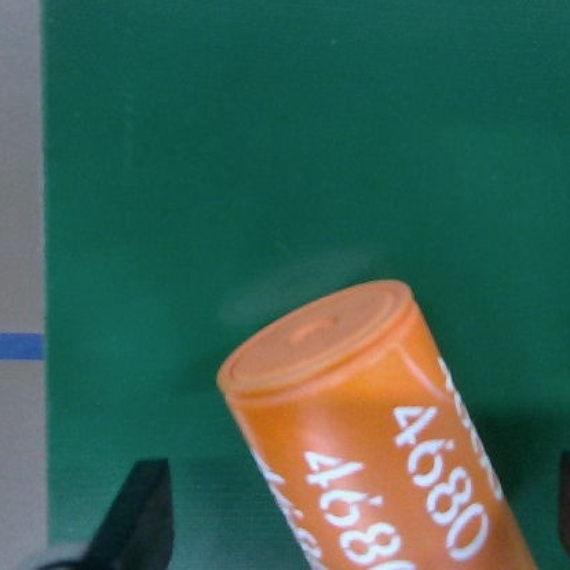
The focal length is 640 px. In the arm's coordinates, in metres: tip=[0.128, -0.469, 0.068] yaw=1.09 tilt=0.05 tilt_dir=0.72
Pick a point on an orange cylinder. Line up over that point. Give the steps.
Orange cylinder: pixel (343, 398)
Going straight down, the gripper lands at: (361, 470)
Offset right in the picture ≈ -0.007 m
Offset up in the picture ≈ 0.033 m
Picture right, in the arm's axes = (cos(yaw), sin(yaw)) = (cos(1.09), sin(1.09)) = (0.462, 0.887)
Picture up, in the arm's axes = (-sin(yaw), cos(yaw)) = (-0.887, 0.462)
Move = offset right · picture right + offset up · picture up = -0.007 · (0.462, 0.887) + 0.033 · (-0.887, 0.462) = (-0.033, 0.009) m
Target = tip + move = (0.128, -0.469) + (-0.033, 0.009) = (0.095, -0.460) m
Distance to move = √((-0.033)² + 0.009²) = 0.034 m
Lined up to begin with (within 0.02 m)? 0.034 ≥ 0.02, so no
